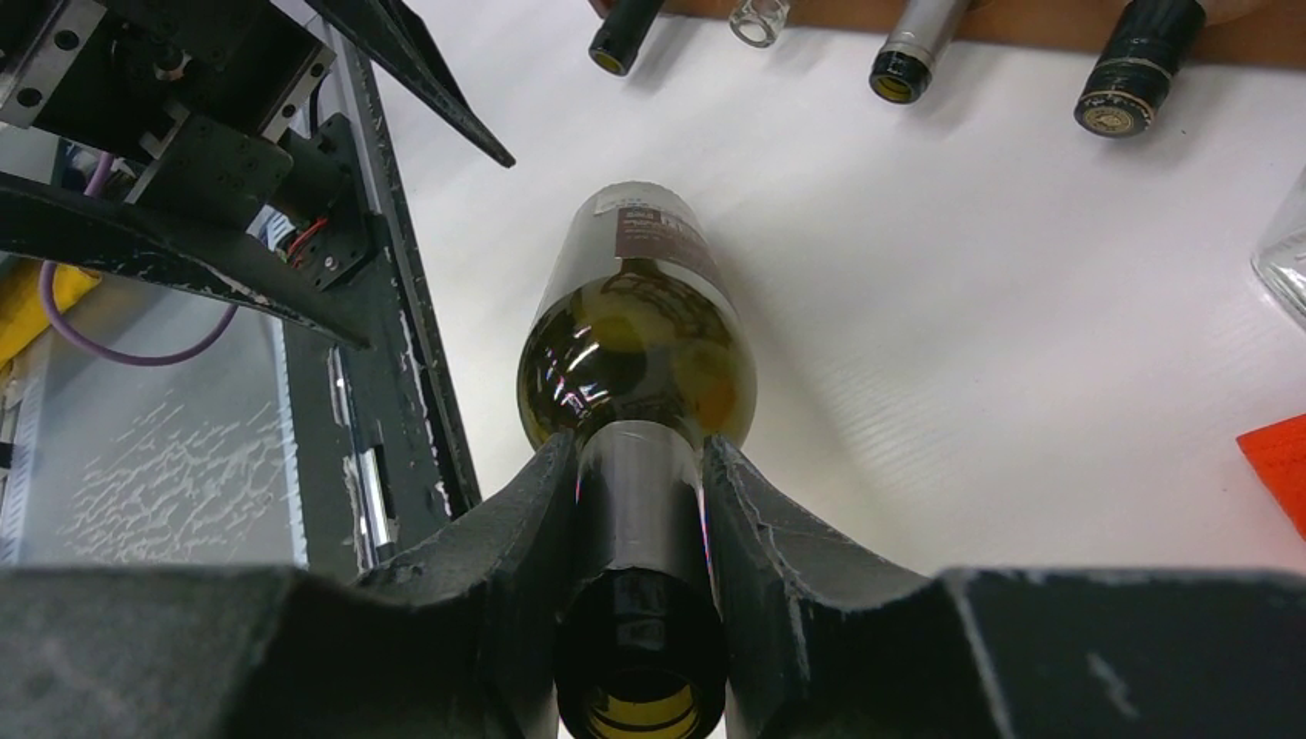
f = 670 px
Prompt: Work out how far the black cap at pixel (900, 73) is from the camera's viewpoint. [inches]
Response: 12.3 in.

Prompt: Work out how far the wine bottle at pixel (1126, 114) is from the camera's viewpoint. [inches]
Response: 10.3 in.

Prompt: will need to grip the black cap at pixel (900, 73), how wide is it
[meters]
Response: 0.027 m.

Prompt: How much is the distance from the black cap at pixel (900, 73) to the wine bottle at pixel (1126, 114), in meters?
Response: 0.096 m.

